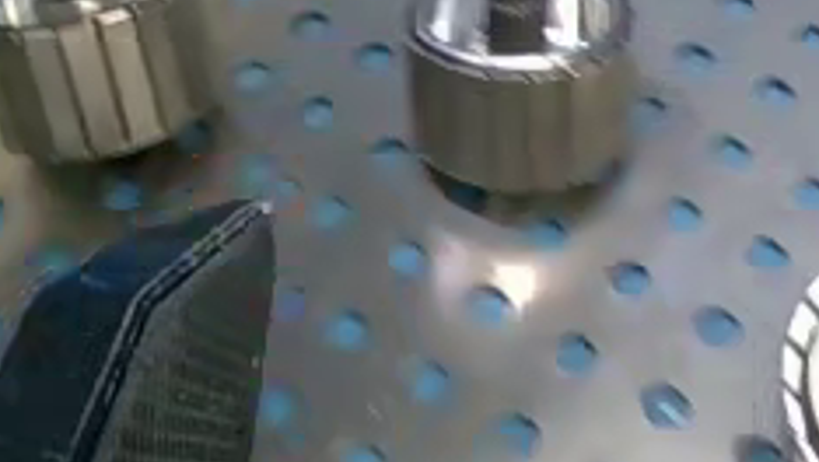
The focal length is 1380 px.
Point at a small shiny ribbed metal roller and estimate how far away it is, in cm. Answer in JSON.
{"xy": [523, 78], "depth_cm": 20.3}
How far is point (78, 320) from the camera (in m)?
0.077
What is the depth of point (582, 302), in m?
0.205
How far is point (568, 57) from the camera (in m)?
0.206
